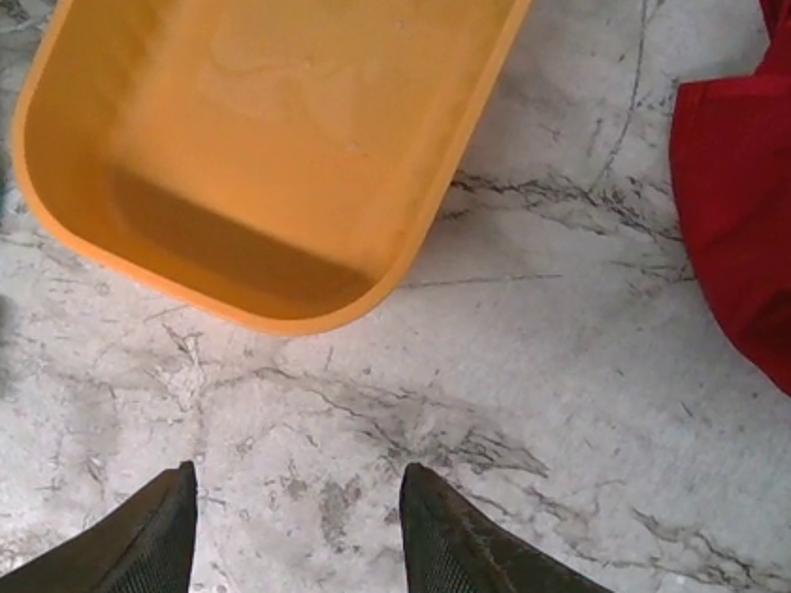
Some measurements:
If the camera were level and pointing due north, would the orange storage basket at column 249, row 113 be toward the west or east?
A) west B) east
A
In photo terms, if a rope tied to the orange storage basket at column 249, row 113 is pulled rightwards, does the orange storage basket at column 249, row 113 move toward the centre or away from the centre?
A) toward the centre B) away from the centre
A
